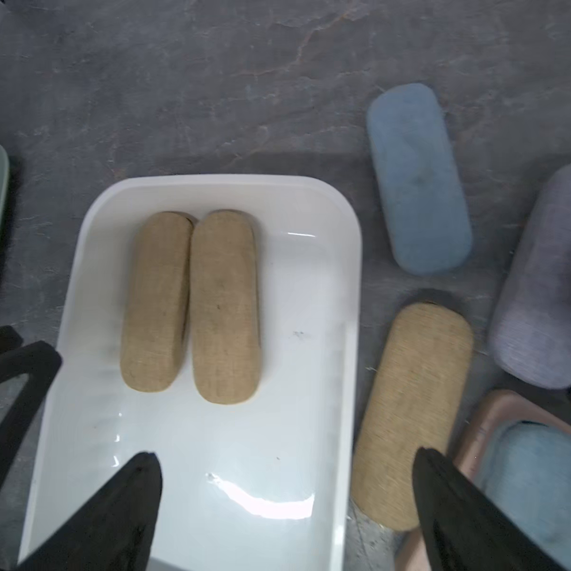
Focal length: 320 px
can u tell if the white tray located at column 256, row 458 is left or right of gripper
left
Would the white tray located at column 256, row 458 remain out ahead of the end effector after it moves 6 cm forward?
yes
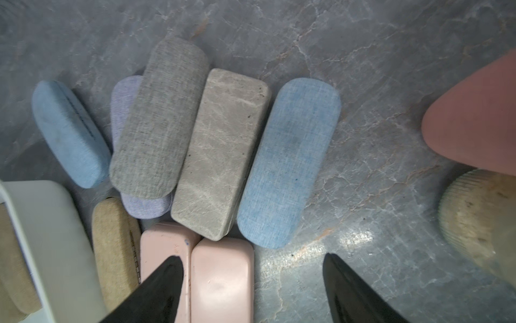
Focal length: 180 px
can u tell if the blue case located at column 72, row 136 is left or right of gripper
left
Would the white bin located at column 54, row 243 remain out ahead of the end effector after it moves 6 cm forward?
yes
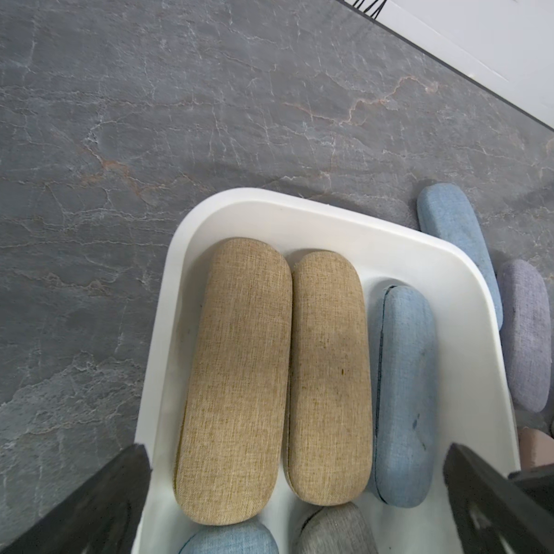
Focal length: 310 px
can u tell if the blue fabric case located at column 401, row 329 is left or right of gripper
right
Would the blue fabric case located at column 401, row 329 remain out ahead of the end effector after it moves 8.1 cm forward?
yes
